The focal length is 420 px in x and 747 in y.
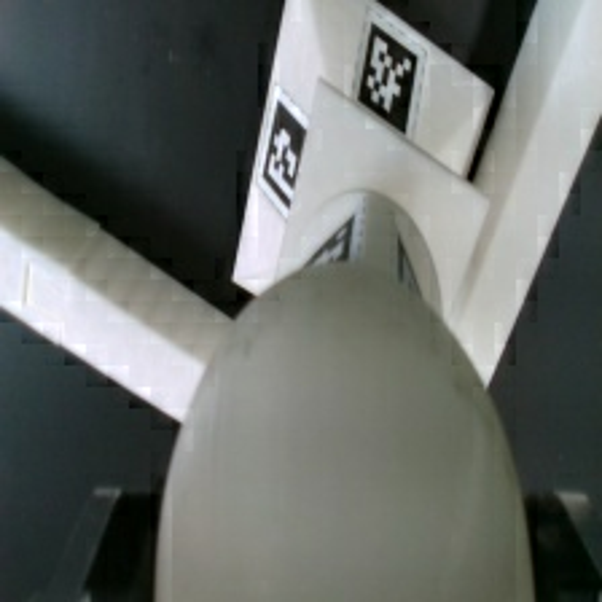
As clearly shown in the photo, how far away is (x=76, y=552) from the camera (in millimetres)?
82

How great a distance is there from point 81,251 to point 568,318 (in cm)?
22.5

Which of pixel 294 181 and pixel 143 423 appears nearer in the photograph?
pixel 294 181

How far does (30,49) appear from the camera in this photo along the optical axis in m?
0.181

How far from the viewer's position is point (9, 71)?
0.183 meters

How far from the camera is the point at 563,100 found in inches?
5.95

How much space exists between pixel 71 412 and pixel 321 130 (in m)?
0.173

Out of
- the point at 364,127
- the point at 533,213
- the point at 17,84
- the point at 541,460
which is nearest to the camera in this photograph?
the point at 364,127

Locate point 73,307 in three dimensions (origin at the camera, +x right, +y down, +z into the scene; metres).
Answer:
(-0.095, 0.003, 0.176)

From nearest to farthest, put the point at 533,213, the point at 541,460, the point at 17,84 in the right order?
the point at 533,213 → the point at 17,84 → the point at 541,460

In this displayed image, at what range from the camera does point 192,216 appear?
197mm

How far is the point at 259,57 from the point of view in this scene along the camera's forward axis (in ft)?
0.590

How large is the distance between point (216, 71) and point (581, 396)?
0.199m

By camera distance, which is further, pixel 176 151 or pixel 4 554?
pixel 4 554

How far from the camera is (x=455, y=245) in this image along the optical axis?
13.2 cm

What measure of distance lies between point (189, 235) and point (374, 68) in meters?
0.094

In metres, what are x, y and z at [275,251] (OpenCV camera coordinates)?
(-0.013, -0.011, 0.183)

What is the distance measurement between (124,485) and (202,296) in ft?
0.273

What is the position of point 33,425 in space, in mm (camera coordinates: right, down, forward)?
(-146, 39, 228)

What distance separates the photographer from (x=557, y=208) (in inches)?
6.32

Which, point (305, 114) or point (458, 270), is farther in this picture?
point (305, 114)

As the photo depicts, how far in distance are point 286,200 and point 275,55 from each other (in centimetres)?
3.5

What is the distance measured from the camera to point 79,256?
0.181 meters
